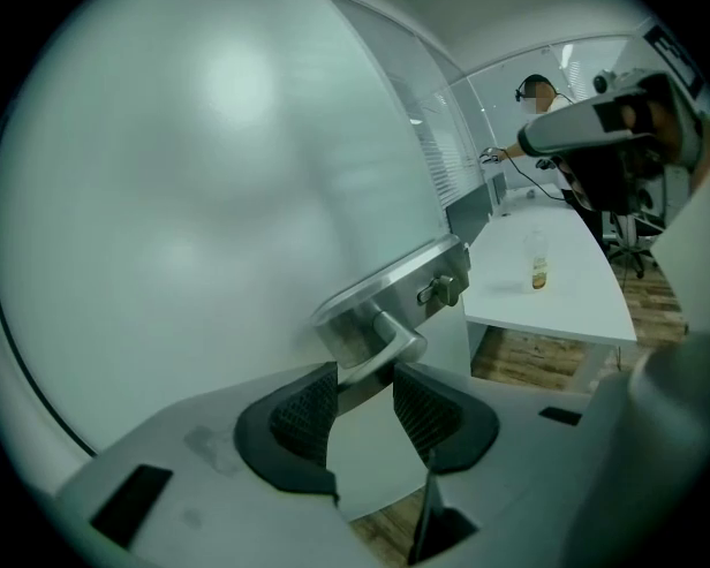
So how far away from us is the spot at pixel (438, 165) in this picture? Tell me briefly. That's 0.667 m.
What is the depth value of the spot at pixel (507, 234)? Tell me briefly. Roughly 0.716 m.
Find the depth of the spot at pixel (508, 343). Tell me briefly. I'd estimate 0.926 m.
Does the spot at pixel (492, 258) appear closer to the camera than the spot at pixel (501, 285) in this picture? No
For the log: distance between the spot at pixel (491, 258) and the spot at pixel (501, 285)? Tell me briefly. About 0.202 m.
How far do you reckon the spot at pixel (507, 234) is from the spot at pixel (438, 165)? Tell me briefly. Around 0.513 m.
